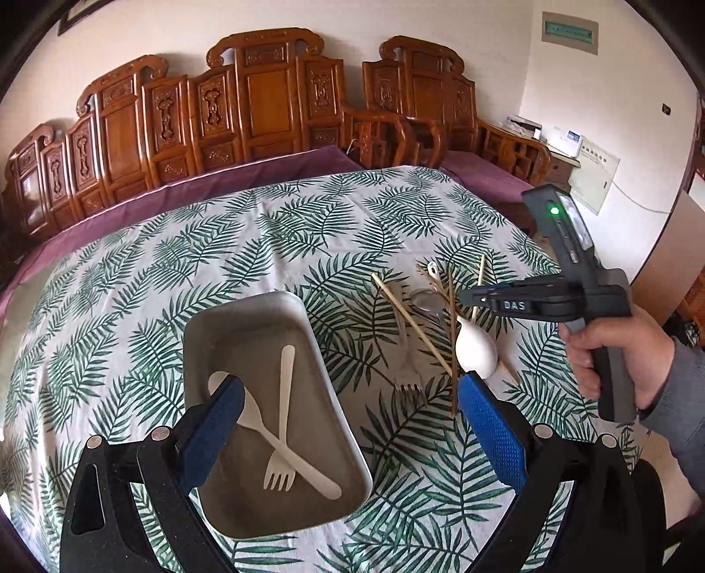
Q1. How far does pixel (259,198) sit from pixel (341,386)? In meters, please.
A1. about 0.433 meters

Q2. Which is the far one, pixel (446,483) or pixel (259,198)?
A2. pixel (259,198)

Q3. How much further from the lens than pixel (409,371) is pixel (329,307)? In meters, please.
A3. about 0.055 meters

